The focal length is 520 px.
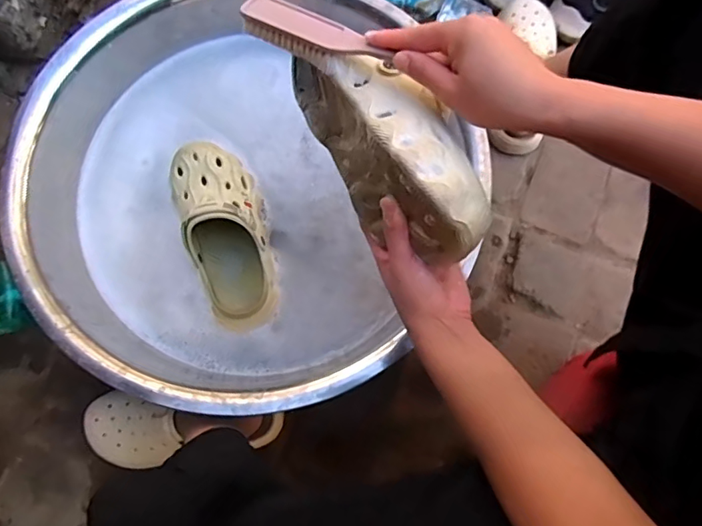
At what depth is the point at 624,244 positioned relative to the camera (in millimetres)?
825

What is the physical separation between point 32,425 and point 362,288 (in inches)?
19.64

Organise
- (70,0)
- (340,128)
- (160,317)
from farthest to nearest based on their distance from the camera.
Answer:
(70,0) → (160,317) → (340,128)

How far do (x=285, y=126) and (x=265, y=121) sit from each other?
0.108 ft

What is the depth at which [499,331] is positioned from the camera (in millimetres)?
783

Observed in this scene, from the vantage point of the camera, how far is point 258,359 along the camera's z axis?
70.4 centimetres

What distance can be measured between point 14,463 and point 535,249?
2.676 ft

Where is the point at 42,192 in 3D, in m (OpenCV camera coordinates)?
(-0.410, -0.094, 0.688)

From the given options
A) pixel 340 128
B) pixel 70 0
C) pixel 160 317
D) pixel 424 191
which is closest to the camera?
pixel 424 191

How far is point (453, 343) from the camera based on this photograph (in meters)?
0.429

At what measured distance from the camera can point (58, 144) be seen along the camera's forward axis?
0.711m

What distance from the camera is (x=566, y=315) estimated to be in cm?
78.9

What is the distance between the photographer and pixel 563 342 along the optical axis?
77.5 cm

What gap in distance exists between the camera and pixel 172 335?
0.711 m

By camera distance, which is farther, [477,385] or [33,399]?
[33,399]

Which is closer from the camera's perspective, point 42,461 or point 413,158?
point 413,158

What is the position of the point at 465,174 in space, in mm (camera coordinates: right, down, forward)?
(87, -67, 395)

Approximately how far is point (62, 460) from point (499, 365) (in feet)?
2.085

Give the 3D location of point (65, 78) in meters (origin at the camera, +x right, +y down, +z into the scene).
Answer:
(-0.387, -0.251, 0.703)

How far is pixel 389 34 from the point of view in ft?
1.360

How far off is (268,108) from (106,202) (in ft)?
0.897

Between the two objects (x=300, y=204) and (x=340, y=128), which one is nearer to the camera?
(x=340, y=128)

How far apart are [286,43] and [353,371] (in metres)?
0.356
